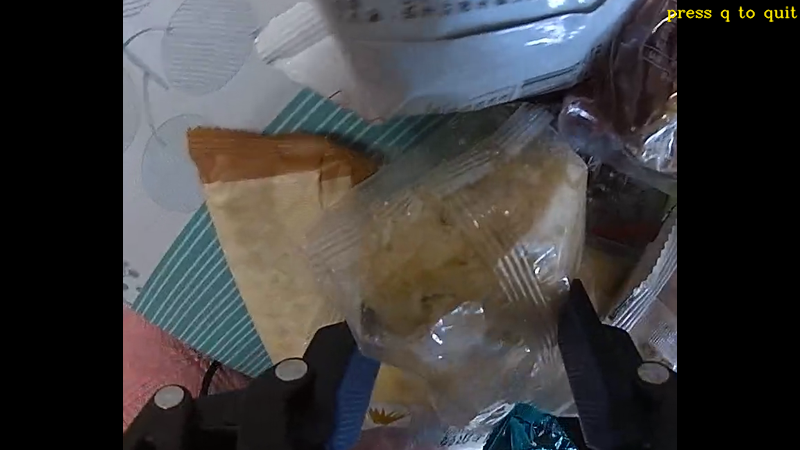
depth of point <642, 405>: 6.8 centimeters
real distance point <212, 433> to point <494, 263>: 7.2 centimeters
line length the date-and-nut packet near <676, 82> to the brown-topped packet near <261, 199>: 12.2 centimeters
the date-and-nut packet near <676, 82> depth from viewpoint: 8.0 centimeters
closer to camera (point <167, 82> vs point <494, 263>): Point <494, 263>
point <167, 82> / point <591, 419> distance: 14.7 centimeters
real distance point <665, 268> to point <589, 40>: 8.2 centimeters
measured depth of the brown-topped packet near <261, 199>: 13.1 centimeters
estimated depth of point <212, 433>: 7.3 centimeters
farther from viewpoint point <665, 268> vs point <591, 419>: Point <665, 268>
